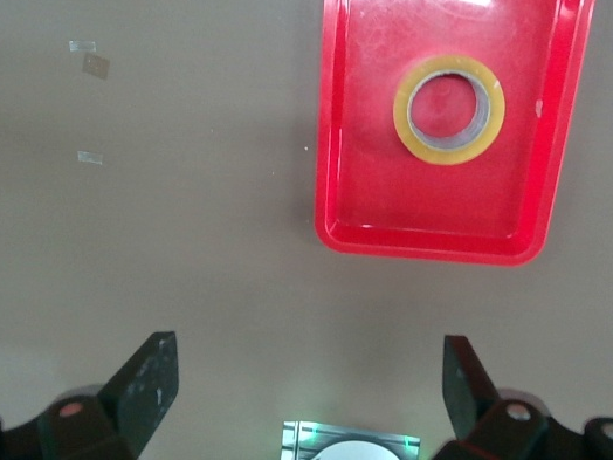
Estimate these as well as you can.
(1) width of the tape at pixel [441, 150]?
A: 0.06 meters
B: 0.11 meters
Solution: B
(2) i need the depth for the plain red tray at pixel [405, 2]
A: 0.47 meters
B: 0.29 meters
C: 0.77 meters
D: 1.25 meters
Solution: A
